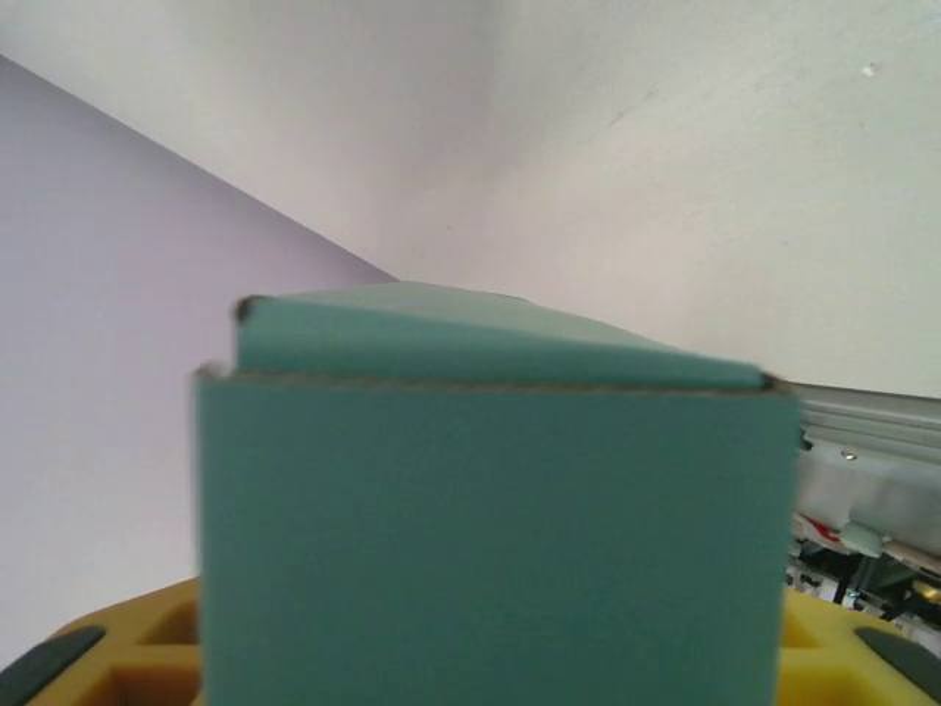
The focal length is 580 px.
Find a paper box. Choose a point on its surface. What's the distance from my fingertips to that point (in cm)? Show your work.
Where the fingertips would meet: pixel (479, 570), depth ≈ 9.4 cm
Paper box: pixel (485, 531), depth ≈ 4.7 cm
Ahead = object depth - fingertip depth = 4.7 - 9.4 = -4.7 cm
Right of the fingertips ≈ 0.0 cm
Down from the fingertips ≈ -2.1 cm
Straight-line distance = √(ahead² + right² + down²) = √((-4.7)² + 0.0² + (-2.1)²) = 5.1 cm
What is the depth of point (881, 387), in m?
0.27
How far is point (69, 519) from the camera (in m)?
0.61
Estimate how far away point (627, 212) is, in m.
0.23
